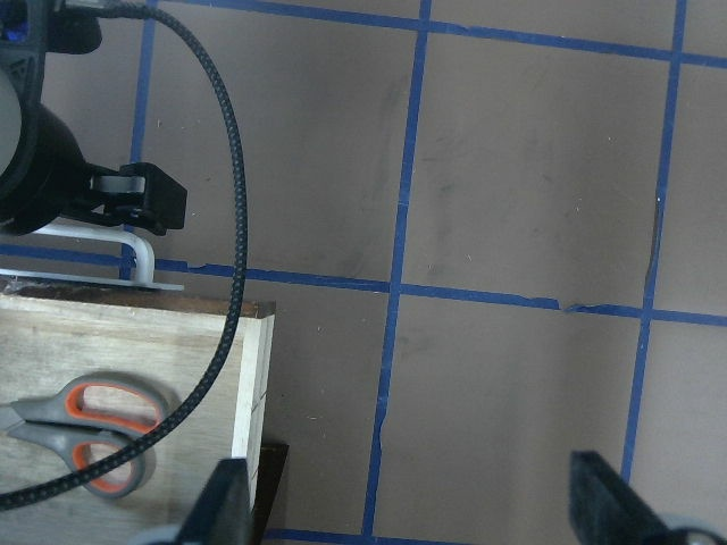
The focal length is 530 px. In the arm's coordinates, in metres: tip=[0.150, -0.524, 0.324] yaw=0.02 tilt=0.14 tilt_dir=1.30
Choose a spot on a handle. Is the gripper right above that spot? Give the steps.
Handle: pixel (66, 408)
Spot straight below the gripper: (366, 341)
Gap right in the picture ~ -0.210 m
Gap up in the picture ~ -0.028 m
Picture right, in the arm's axes = (cos(yaw), sin(yaw)) = (cos(0.02), sin(0.02)) = (1.000, 0.020)
Picture up, in the arm's axes = (-sin(yaw), cos(yaw)) = (-0.020, 1.000)
Move = gap right * picture right + gap up * picture up = -0.210 * (1.000, 0.020) + (-0.028) * (-0.020, 1.000) = (-0.209, -0.032) m
Target = tip + move = (0.150, -0.524) + (-0.209, -0.032) = (-0.059, -0.556) m
Distance to move = sqrt((-0.209)**2 + (-0.032)**2) = 0.211 m
Lined up (within 0.02 m)? 0.211 >= 0.02, so no
